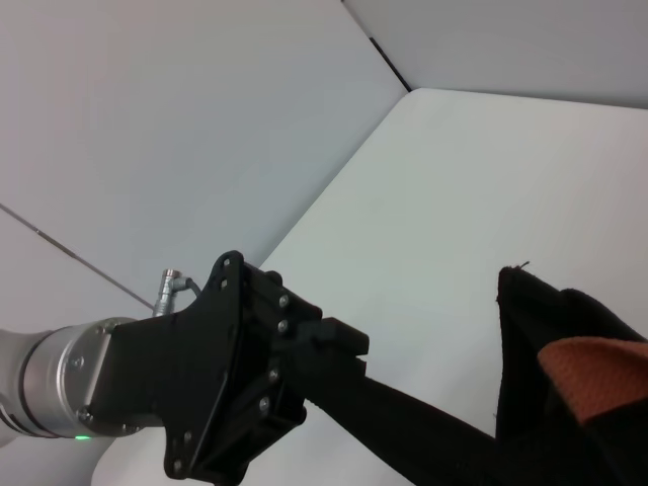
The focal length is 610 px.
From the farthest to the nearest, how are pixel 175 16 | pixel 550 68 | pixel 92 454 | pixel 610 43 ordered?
pixel 92 454 > pixel 175 16 > pixel 550 68 > pixel 610 43

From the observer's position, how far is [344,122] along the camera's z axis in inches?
29.28

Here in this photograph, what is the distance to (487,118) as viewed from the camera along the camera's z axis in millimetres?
617

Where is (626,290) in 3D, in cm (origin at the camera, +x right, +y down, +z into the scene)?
(19.3, 3.0, 40.4)

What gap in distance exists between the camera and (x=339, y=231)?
0.664m

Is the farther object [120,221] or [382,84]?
[382,84]

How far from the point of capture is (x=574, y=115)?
53.8cm

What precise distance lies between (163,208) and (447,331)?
351 millimetres

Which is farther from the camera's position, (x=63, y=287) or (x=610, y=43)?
(x=63, y=287)

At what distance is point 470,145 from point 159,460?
1.463ft

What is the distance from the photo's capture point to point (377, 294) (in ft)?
1.837

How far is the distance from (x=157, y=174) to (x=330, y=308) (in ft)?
0.783

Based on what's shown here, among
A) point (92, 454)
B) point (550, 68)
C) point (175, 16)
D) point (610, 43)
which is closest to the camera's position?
point (610, 43)

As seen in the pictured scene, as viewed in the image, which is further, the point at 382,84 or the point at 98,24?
the point at 382,84

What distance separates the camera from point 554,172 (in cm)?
51.2

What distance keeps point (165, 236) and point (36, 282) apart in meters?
0.136

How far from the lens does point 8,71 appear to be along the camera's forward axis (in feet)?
1.845

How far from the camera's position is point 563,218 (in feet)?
1.560

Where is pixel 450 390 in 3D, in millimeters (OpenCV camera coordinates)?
(86, 105, 443)

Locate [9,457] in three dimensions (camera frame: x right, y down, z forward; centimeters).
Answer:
(-34.8, 23.1, 66.9)

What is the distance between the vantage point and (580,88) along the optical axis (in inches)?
21.13

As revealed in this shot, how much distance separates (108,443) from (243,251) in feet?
0.888

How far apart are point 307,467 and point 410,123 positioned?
399mm
